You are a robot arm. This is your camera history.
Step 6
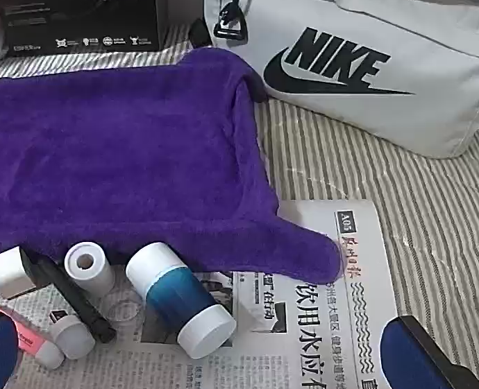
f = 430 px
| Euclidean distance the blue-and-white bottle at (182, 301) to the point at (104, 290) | 67 mm |
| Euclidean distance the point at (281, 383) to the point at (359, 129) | 271 mm |
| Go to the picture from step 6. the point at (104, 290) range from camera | 282 mm |
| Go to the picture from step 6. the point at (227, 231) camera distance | 286 mm |
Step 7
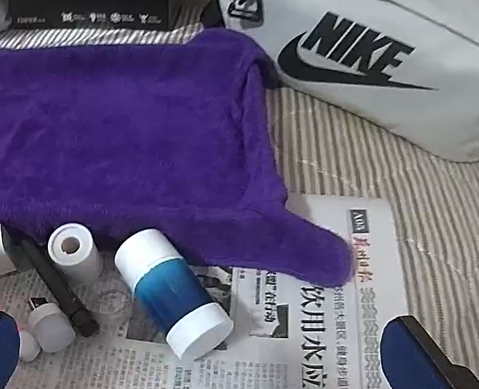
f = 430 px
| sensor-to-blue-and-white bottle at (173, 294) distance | 224 mm |
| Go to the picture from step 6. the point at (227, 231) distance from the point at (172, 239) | 37 mm |
